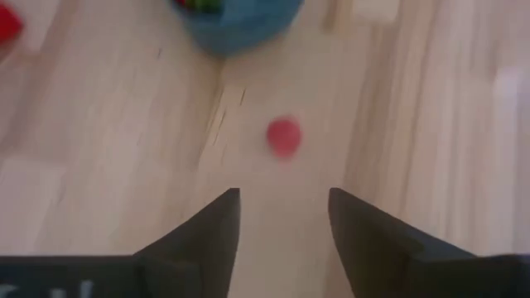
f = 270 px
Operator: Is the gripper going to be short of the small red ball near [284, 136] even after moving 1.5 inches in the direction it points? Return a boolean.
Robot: true
